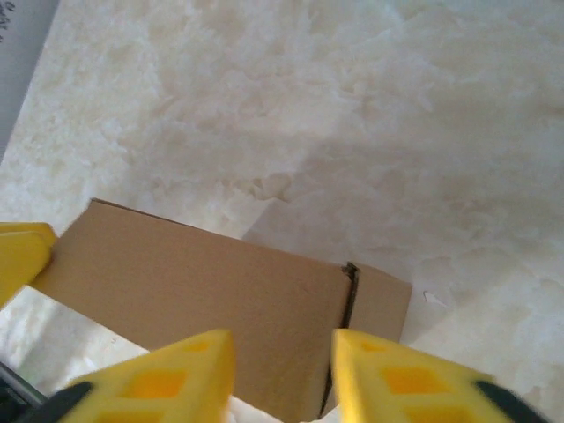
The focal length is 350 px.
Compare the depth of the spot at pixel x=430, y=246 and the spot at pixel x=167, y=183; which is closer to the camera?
Pretty sure it's the spot at pixel x=430, y=246.
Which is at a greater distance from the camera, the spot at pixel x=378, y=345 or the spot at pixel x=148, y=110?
The spot at pixel x=148, y=110, by depth.
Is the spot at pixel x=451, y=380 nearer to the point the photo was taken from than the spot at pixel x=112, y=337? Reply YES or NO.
YES
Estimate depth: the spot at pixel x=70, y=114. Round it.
I'd estimate 50 centimeters.
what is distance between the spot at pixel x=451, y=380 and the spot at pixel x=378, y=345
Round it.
Straight line: 2 centimeters.
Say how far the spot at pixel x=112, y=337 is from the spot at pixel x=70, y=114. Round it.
Roughly 33 centimeters in a straight line.
